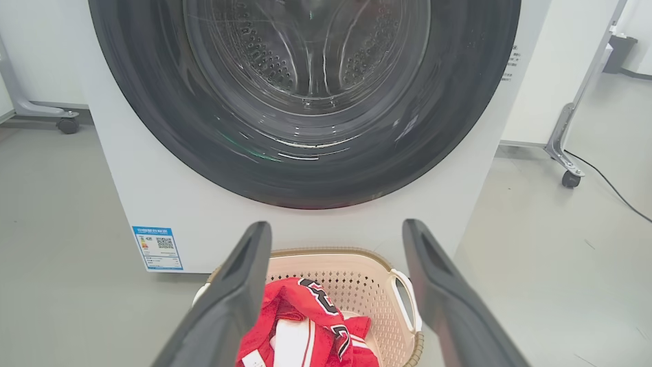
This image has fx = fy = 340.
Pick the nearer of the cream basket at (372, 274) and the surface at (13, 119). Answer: cream basket at (372, 274)
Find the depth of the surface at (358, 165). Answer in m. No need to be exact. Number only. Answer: 0.49
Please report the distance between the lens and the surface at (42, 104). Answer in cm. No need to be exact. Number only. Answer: 105
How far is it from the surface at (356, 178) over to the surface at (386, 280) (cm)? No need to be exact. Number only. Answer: 17
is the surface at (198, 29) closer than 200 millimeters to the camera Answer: no
